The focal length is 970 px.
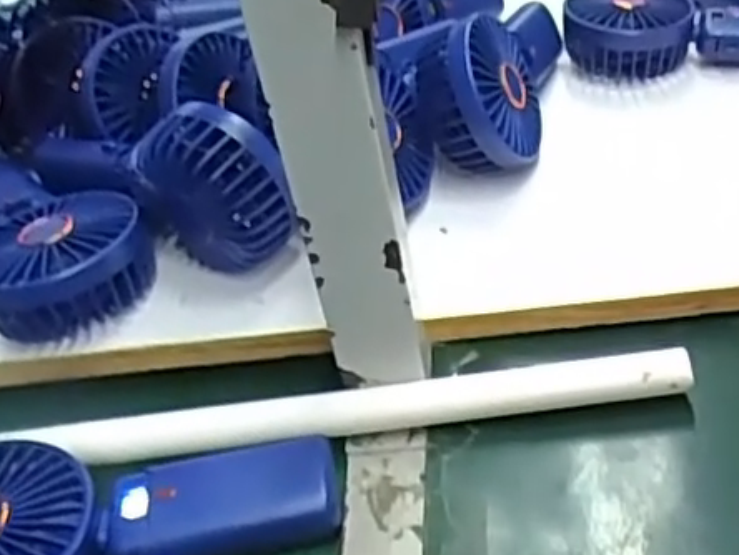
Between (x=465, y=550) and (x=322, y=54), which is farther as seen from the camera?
(x=465, y=550)

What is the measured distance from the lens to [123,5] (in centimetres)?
69.3

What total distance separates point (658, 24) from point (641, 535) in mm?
347

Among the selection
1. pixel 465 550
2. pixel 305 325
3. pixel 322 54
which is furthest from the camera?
pixel 305 325

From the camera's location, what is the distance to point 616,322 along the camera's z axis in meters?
0.470

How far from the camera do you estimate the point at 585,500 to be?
1.312 ft

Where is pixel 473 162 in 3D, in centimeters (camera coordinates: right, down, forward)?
(5.9, -6.4, 53.1)

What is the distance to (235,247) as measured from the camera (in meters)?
0.510

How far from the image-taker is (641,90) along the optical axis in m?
0.599

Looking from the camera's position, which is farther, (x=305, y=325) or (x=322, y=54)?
(x=305, y=325)

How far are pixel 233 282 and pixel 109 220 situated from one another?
0.225ft

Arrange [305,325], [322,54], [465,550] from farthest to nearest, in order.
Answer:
1. [305,325]
2. [465,550]
3. [322,54]

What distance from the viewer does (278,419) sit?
44.8 cm

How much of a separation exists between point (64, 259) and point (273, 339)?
4.18 inches

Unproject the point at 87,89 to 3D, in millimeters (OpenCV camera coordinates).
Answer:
(-158, -109, 574)

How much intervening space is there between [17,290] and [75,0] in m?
0.305

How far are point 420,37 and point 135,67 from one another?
17.1cm

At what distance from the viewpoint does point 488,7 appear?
2.316 feet

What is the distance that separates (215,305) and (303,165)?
0.154 meters

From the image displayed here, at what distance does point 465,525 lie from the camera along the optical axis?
0.396 meters

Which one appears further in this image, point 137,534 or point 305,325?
point 305,325

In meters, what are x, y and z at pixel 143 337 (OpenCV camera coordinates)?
(-0.109, 0.028, 0.502)

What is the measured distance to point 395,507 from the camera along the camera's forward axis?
16.74 inches
